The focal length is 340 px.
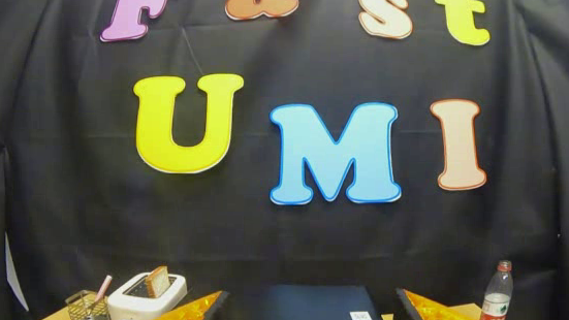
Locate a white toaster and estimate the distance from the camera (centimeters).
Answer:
(140, 302), 51.0 centimeters

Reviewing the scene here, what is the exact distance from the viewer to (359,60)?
3.192 feet

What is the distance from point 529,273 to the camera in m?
0.795

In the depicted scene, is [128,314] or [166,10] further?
[166,10]

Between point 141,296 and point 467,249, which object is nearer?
point 141,296

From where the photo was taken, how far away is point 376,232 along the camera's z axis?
2.938 ft

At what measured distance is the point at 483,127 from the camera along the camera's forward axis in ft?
3.078

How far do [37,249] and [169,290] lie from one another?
0.660 meters

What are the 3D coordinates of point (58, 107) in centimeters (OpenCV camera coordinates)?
(-76.1, -20.1, 93.6)

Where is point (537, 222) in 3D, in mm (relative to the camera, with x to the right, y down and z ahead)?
(766, 218, 807)

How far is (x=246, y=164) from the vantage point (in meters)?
0.925

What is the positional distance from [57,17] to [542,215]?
1.893 metres

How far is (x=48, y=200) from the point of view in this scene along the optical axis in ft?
2.918

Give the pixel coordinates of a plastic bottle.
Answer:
[497,295]

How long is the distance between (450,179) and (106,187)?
40.19 inches

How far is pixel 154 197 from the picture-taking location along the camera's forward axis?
90.6cm

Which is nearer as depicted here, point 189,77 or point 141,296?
point 141,296

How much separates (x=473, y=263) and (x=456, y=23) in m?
0.931

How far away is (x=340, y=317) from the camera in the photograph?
44.0 cm

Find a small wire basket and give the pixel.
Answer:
(89, 313)
